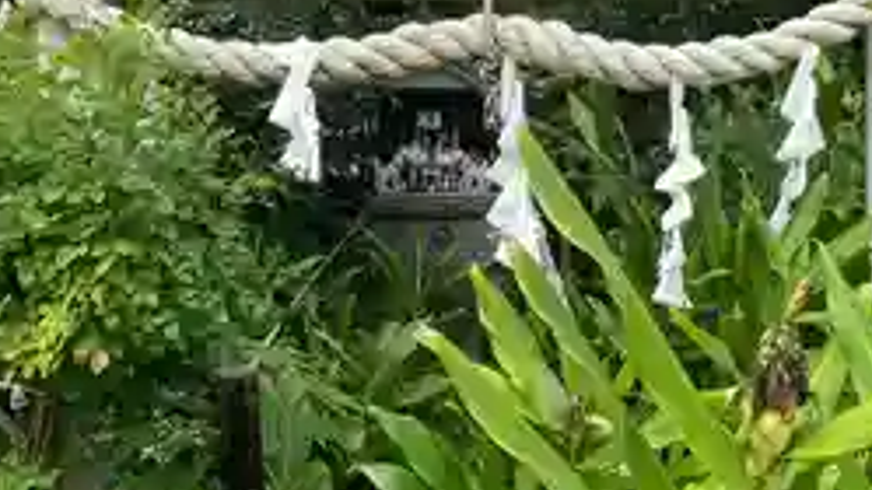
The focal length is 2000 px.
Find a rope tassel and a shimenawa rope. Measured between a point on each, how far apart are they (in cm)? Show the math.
Rope tassel: pixel (677, 204), depth ~ 365.7 cm
Shimenawa rope: pixel (527, 33), depth ~ 365.7 cm
Gap across the image ~ 41.7 cm
Depth gap = 365.7 - 365.7 = 0.0 cm
Distance = sqrt(gap across the image**2 + depth gap**2) = sqrt(41.7**2 + 0.0**2) = 41.7 cm
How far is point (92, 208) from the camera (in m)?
2.970
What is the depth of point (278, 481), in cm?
335.8
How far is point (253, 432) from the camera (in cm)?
331.0
